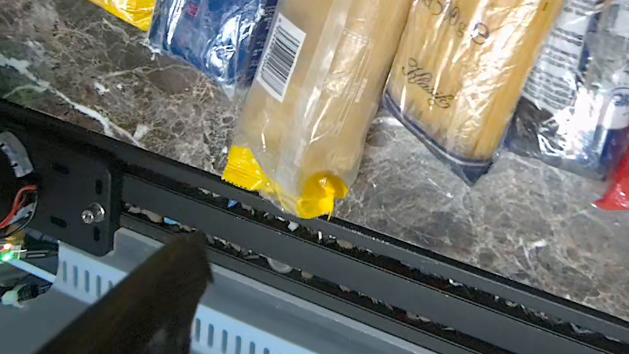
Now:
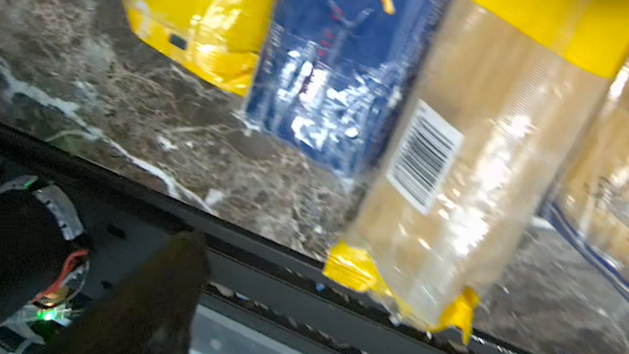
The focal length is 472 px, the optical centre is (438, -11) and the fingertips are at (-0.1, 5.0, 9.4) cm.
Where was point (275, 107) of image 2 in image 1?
[167, 27]
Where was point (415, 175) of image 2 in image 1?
[274, 72]
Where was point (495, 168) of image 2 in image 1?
[327, 55]
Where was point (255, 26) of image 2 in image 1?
out of view
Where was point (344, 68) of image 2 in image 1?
out of view
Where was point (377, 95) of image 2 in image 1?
[245, 11]
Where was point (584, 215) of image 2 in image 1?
[402, 92]
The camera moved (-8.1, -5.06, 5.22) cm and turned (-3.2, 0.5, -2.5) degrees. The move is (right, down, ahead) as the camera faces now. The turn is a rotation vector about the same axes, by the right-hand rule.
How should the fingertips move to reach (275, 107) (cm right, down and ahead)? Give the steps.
Match in image 1: (167, 27)
Lens distortion: small
Without the rotation = (167, 27) rotated by (3.2, -0.5, 2.5) degrees = (161, -11)
Shift in y = -11 − 107 = -118 px
Pixels from centre = -11 − (-11) = 0 px
Depth = (focal length × move down − pixels from centre × move ahead) ÷ shift = (472 × (-5.06) − 0 × 5.22) ÷ (-118) = (-2388.32 − 0) ÷ (-118) = -2388.32 ÷ (-118) = 20.2 cm
Right of the camera ≈ -7.0 cm
Down from the camera ≈ 4.7 cm
Offset = (right, down, depth) − fingertips = (-7.0, 4.7, 20.2) − (-0.1, 5.0, 9.4) = (-6.9, -0.3, 10.8) cm
Is that point where the fingertips would close? no
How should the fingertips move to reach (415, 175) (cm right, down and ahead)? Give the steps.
Match in image 1: (274, 72)
Lens distortion: small
Without the rotation = (274, 72) rotated by (3.2, -0.5, 2.5) degrees = (268, 38)
Shift in x = 268 − 415 = -147 px
Pixels from centre = 268 − 438 = -170 px
Depth = (focal length × move right − pixels from centre × move ahead) ÷ shift = (472 × (-8.1) − (-170) × 5.22) ÷ (-147) = (-3823.2 − (-887.4)) ÷ (-147) = -2935.8 ÷ (-147) = 20.0 cm
Right of the camera ≈ -1.0 cm
Down from the camera ≈ 7.3 cm
Offset = (right, down, depth) − fingertips = (-1.0, 7.3, 20.0) − (-0.1, 5.0, 9.4) = (-0.9, 2.3, 10.6) cm
Is that point where the fingertips would close? no
